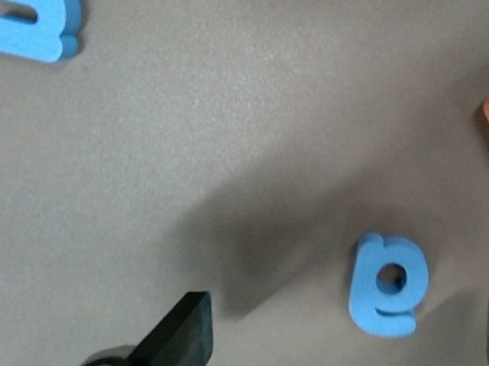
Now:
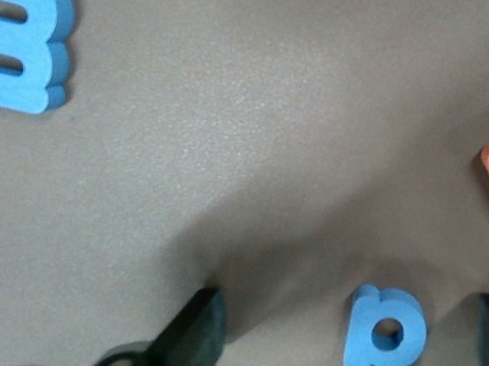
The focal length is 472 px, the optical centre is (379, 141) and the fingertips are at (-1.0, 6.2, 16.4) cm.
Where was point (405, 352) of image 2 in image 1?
[408, 296]
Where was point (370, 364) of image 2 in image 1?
[375, 307]
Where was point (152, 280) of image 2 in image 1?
[161, 243]
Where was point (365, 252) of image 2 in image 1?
[370, 201]
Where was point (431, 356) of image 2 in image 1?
[432, 301]
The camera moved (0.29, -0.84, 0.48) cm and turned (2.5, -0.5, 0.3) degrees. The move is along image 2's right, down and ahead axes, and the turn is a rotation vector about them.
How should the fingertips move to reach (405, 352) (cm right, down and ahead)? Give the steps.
In image 1: (408, 296)
Lens distortion: small
With the camera's turn undone = (408, 296) rotated by (-2.5, 0.5, -0.3) degrees = (413, 319)
Shift in y = 319 - 352 = -33 px
Pixels from centre = 319 - 141 = 178 px
Depth = (focal length × move down - pixels from centre × move ahead) / shift = (472 × (-0.84) - 178 × 0.48) / (-33) = (-396.48 - 85.44) / (-33) = -481.92 / (-33) = 14.6 cm
Right of the camera = (x - centre x) × depth / focal length = (405 - 379) × 14.6 / 472 = 0.8 cm
Down from the camera = (y - centre y) × depth / focal length = (352 - 141) × 14.6 / 472 = 6.5 cm
From the fingertips = (right, down, depth) - fingertips = (0.8, 6.5, 14.6) - (-1.0, 6.2, 16.4) = (1.8, 0.3, -1.8) cm
Between the fingers? yes
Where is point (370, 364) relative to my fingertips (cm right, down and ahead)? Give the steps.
In image 1: (375, 307)
Lens distortion: small
With the camera's turn undone = (375, 307) rotated by (-2.5, 0.5, -0.3) degrees = (380, 331)
Shift in y = 331 - 364 = -33 px
Pixels from centre = 331 - 141 = 190 px
Depth = (focal length × move down - pixels from centre × move ahead) / shift = (472 × (-0.84) - 190 × 0.48) / (-33) = (-396.48 - 91.2) / (-33) = -487.68 / (-33) = 14.8 cm
Right of the camera = (x - centre x) × depth / focal length = (370 - 379) × 14.8 / 472 = -0.3 cm
Down from the camera = (y - centre y) × depth / focal length = (364 - 141) × 14.8 / 472 = 7.0 cm
From the fingertips = (right, down, depth) - fingertips = (-0.3, 7.0, 14.8) - (-1.0, 6.2, 16.4) = (0.7, 0.8, -1.6) cm
Between the fingers? yes
